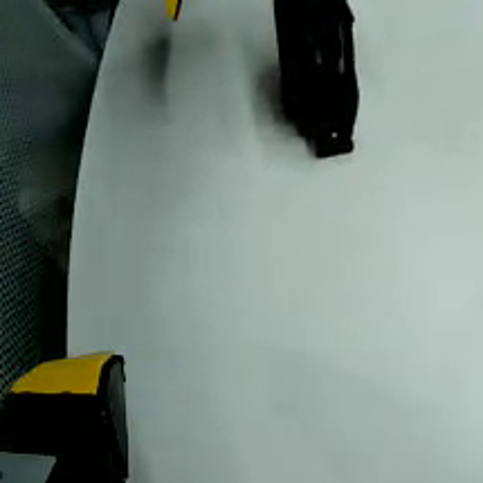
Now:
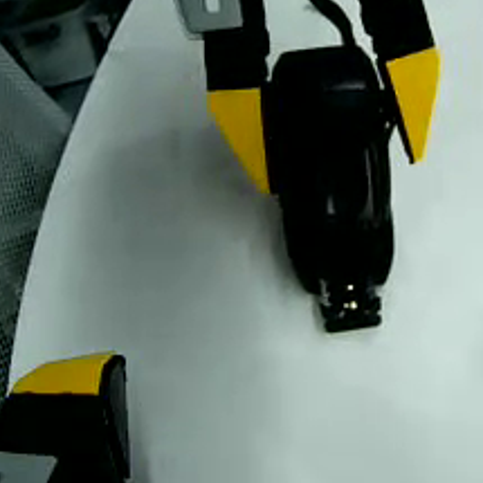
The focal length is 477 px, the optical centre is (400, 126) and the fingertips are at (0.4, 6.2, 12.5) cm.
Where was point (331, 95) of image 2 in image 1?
out of view
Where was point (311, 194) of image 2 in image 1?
[304, 47]
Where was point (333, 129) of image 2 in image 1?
[318, 7]
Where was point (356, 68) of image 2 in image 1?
out of view
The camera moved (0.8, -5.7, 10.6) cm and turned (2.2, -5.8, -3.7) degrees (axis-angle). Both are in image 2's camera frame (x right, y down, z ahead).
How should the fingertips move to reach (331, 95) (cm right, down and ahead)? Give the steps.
In image 1: out of view, so can't triangulate
Estimated depth: about 16.8 cm
Right of the camera = (x - centre x) * depth / focal length = (331 - 400) * 16.8 / 477 = -2.4 cm
Down from the camera = (y - centre y) * depth / focal length = (95 - 126) * 16.8 / 477 = -1.1 cm
Offset = (right, down, depth) - fingertips = (-2.4, -1.1, 16.8) - (0.4, 6.2, 12.5) = (-2.8, -7.3, 4.3) cm
Between the fingers? no
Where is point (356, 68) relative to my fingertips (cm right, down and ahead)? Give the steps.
In image 1: out of view, so can't triangulate
Estimated depth: about 17.7 cm
Right of the camera = (x - centre x) * depth / focal length = (356 - 400) * 17.7 / 477 = -1.6 cm
Down from the camera = (y - centre y) * depth / focal length = (68 - 126) * 17.7 / 477 = -2.2 cm
Offset = (right, down, depth) - fingertips = (-1.6, -2.2, 17.7) - (0.4, 6.2, 12.5) = (-2.0, -8.4, 5.2) cm
Between the fingers? no
